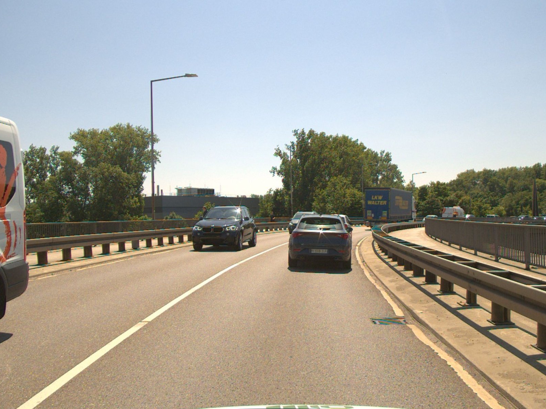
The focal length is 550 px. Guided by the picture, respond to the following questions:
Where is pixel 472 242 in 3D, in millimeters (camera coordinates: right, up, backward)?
(6571, -1197, -18048)

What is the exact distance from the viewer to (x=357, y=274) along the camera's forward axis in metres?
13.9

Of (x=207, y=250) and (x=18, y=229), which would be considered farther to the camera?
(x=207, y=250)

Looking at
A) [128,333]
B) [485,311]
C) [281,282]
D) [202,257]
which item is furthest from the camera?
[202,257]

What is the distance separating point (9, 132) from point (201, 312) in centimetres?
358

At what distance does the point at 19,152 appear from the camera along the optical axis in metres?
6.52

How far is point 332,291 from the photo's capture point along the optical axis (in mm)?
10806

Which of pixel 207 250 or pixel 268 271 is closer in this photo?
pixel 268 271

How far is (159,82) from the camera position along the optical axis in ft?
101

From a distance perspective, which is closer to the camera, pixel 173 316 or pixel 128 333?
pixel 128 333

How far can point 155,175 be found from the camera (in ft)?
101

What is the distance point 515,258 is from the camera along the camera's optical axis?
13.8 m

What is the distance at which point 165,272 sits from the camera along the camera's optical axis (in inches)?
536

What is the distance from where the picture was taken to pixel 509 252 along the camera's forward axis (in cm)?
1421

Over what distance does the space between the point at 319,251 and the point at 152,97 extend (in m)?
19.6

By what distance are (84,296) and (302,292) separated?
391 cm

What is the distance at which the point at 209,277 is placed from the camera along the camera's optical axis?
12.7 m

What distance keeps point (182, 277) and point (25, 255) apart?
6100mm

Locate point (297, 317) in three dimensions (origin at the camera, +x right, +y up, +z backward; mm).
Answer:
(346, -1538, -7858)

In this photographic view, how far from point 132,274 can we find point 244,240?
988cm

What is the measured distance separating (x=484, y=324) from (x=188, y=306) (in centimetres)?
437

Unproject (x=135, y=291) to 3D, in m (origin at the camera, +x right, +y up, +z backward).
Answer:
(-2.56, -1.55, -10.32)

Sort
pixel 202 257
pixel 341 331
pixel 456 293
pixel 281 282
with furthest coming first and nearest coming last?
pixel 202 257 > pixel 281 282 > pixel 456 293 > pixel 341 331
